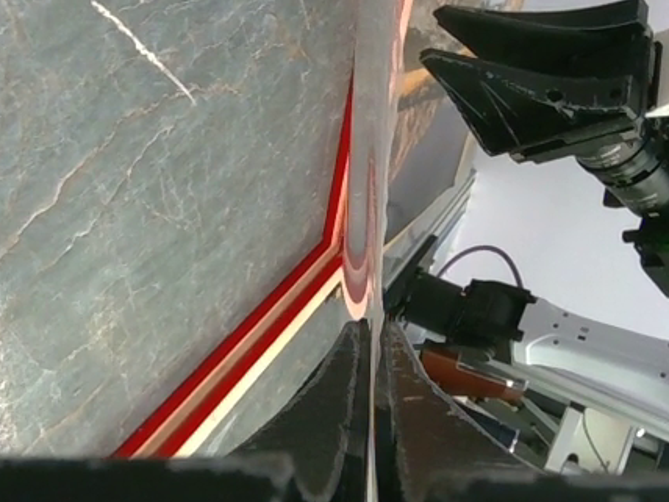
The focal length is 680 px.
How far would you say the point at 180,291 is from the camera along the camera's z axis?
0.307 m

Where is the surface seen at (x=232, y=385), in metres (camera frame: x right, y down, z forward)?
(-0.053, 0.070, 0.357)

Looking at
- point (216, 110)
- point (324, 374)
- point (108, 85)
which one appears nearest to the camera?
point (324, 374)

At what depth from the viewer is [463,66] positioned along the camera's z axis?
38.8 cm

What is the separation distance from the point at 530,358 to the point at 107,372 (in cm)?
54.5

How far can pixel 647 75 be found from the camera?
0.367 m

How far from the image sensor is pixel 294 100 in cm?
33.8

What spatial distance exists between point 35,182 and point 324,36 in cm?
18.4

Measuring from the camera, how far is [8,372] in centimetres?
22.2

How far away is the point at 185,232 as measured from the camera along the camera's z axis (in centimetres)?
28.8

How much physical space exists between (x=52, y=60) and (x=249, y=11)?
10.0 centimetres

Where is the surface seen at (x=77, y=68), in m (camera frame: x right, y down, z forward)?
(-0.073, -0.052, 0.196)

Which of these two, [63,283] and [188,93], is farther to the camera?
[188,93]

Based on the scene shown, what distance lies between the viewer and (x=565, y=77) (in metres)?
0.401

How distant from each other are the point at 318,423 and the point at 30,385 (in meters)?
0.179

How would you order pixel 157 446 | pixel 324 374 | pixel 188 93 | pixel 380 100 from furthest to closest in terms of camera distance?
pixel 157 446, pixel 188 93, pixel 380 100, pixel 324 374

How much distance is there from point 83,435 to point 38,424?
33 millimetres

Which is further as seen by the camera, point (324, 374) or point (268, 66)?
point (268, 66)

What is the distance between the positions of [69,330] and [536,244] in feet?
2.945

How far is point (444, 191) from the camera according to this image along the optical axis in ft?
2.612

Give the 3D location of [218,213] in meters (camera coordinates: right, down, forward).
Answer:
(-0.052, -0.017, 0.310)

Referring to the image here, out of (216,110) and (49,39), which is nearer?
(49,39)

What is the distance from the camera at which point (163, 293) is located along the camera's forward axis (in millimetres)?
291
